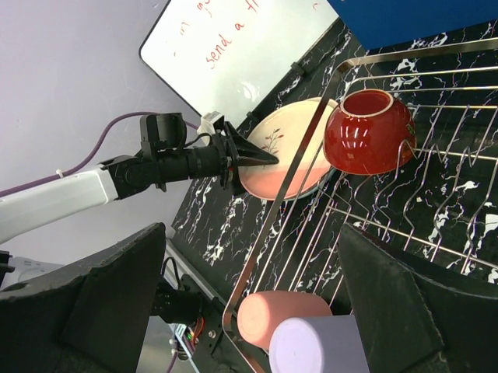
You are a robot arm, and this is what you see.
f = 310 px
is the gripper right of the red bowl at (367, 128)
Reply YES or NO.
NO.
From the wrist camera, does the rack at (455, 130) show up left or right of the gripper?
I'm going with right.
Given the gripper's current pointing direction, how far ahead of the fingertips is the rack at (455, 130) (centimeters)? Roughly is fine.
Something like 21 centimeters.
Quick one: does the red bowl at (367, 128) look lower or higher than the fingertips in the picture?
In the picture, the red bowl at (367, 128) appears higher than the fingertips.
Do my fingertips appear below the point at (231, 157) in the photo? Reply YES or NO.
YES.
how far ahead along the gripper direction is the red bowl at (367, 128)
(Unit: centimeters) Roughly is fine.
19 centimeters from the fingertips.
